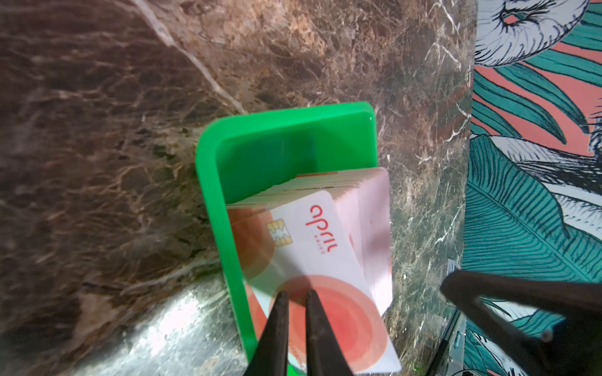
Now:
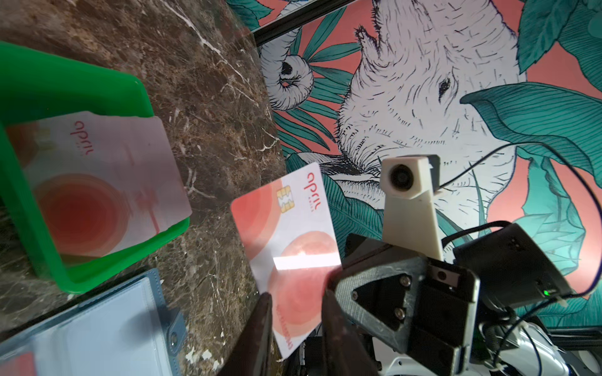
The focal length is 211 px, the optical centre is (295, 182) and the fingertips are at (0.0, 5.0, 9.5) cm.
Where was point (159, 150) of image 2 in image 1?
[381, 225]
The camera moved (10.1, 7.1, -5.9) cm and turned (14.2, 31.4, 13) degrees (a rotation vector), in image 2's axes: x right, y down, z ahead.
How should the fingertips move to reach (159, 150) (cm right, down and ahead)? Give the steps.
Same point in image 1: (381, 225)
Lens distortion: small
Without the rotation = (381, 225) rotated by (-14.2, -31.4, -13) degrees = (276, 271)
Disparity in y = 271 − 150 = 121 px
Pixels from centre = 271 − 182 = 89 px
Depth = (focal length × move down − pixels from centre × move ahead) / disparity = (211 × 7.1 − 89 × (-5.9)) / 121 = (1498.1 − (-525.1)) / 121 = 2023.2 / 121 = 16.7 cm
Right of the camera = (x − centre x) × depth / focal length = (159 − 295) × 16.7 / 211 = -10.8 cm
Down from the camera = (y − centre y) × depth / focal length = (150 − 182) × 16.7 / 211 = -2.5 cm
From the fingertips = (right, down, depth) − fingertips = (-10.8, -2.5, 16.7) − (0.0, 5.0, 9.5) = (-10.8, -7.5, 7.2) cm
Between the fingers? no
